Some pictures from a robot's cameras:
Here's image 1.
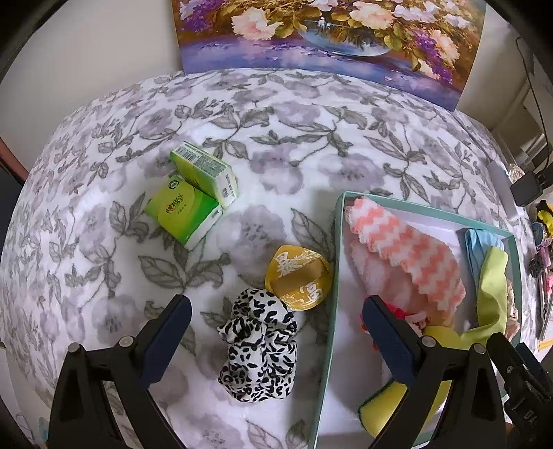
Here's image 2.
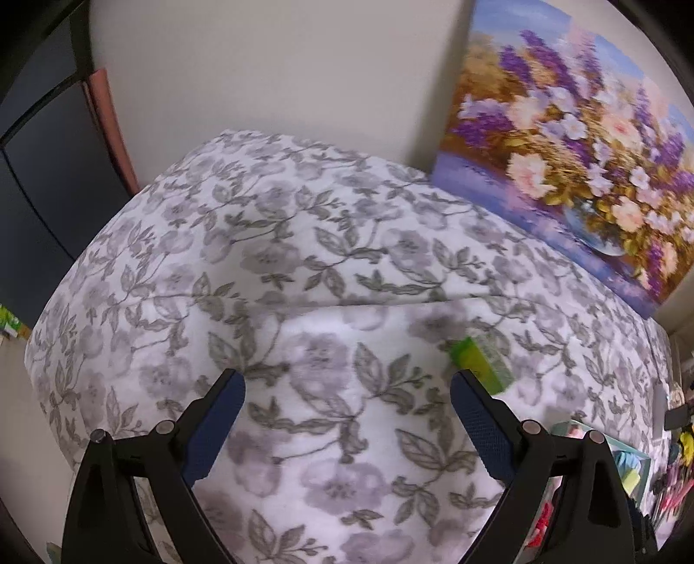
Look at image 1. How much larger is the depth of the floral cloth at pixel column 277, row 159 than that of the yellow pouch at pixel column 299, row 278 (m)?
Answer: 0.061 m
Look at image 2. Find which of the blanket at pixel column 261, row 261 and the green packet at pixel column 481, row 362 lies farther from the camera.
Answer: the blanket
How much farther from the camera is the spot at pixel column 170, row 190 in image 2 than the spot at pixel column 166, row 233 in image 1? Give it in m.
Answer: 0.198 m
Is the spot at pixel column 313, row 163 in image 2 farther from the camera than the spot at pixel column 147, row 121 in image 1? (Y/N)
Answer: Y
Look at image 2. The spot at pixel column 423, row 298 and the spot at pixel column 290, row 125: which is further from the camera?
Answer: the spot at pixel column 290, row 125
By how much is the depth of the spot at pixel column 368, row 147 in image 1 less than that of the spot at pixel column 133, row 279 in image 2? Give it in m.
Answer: 0.060 m
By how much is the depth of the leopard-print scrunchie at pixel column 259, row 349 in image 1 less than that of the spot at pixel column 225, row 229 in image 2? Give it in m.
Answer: 0.220 m
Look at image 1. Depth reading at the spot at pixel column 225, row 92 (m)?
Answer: 0.274 m
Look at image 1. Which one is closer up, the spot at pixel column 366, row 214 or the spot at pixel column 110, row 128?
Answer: the spot at pixel column 366, row 214
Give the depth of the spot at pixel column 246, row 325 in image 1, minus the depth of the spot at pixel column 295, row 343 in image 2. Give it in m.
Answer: -0.133 m
